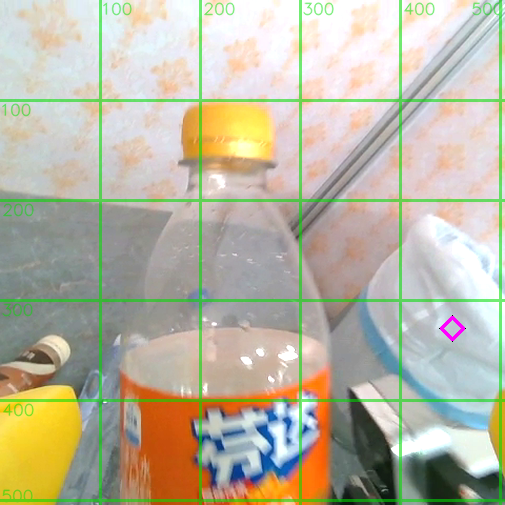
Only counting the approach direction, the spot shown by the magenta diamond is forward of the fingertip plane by 297 millimetres.
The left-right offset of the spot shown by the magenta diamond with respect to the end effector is 181 millimetres to the right.
